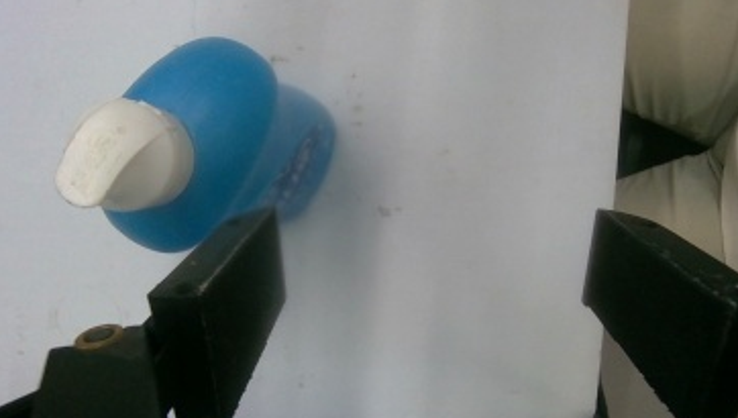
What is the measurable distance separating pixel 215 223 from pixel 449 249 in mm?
194

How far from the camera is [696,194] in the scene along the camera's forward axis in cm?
42.8

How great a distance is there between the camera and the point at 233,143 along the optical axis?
0.500 feet

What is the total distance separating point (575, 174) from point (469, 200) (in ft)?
0.25

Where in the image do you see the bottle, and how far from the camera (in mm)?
(225, 137), 151 mm

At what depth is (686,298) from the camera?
69 mm

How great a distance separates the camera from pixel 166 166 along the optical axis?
13.2 centimetres

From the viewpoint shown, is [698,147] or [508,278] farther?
[698,147]

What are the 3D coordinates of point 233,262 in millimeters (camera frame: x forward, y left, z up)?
(82, 25, -10)

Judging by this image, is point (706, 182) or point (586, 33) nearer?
point (586, 33)

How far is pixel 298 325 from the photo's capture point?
0.33 metres

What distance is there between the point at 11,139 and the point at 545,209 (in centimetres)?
38.7

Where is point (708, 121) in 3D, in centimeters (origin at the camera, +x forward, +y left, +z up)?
(44.4, -35.6, 9.2)

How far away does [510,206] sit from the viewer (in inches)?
12.15

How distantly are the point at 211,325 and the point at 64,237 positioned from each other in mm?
326

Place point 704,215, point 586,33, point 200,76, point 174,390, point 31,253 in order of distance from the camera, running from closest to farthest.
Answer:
point 174,390 < point 200,76 < point 586,33 < point 31,253 < point 704,215

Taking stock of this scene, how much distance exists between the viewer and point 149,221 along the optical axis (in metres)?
0.15

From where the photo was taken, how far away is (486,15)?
11.83 inches
